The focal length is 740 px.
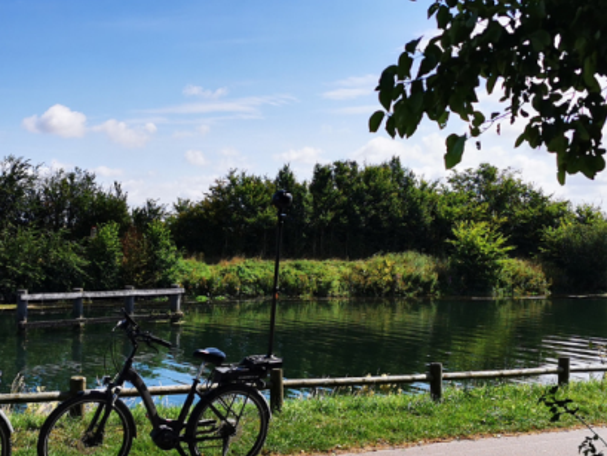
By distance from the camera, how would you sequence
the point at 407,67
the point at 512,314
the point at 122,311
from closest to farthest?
the point at 407,67, the point at 122,311, the point at 512,314

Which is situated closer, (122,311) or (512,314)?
(122,311)

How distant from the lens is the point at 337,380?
8.95 meters

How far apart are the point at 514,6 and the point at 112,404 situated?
404 cm

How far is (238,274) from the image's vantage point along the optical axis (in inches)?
1530

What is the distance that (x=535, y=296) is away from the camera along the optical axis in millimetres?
46226

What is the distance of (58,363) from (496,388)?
11.8 meters

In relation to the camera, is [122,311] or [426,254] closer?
[122,311]

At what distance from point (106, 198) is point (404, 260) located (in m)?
18.2

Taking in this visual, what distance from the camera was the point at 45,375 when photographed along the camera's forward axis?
16594 millimetres

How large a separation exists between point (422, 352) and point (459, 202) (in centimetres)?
3264

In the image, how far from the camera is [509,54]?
9.66ft

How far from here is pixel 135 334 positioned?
5.80 m

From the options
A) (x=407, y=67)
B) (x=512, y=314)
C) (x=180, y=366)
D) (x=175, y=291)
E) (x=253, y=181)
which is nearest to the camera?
(x=407, y=67)

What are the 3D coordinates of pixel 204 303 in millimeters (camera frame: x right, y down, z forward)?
(-4814, 3663, 35195)

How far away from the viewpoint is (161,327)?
27.1m

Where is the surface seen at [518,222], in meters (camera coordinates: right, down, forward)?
(15.42, -0.34, 55.15)

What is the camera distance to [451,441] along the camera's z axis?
7.71m

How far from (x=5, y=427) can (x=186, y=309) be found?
2815 cm

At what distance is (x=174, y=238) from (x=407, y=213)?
16427mm

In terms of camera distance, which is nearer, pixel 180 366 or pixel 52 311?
pixel 180 366

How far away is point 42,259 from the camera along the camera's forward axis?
108ft

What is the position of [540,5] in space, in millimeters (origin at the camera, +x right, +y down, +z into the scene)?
(789, -742, 2617)
